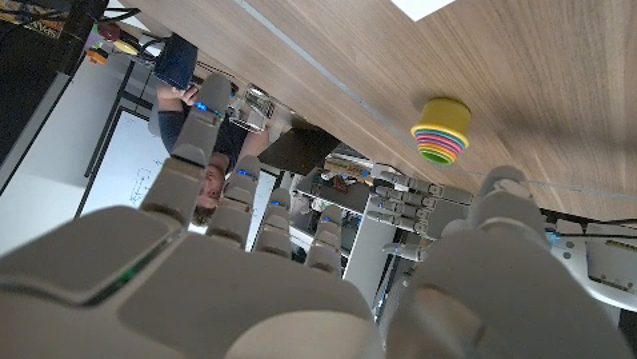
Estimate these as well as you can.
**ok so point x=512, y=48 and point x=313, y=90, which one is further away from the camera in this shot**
Point x=313, y=90.

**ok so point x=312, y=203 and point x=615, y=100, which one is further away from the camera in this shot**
Point x=312, y=203.

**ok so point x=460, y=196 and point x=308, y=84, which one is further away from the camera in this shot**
Point x=308, y=84.

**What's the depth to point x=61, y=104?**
Roughly 179.5 centimetres.

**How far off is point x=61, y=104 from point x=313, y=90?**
Roughly 193.2 centimetres.

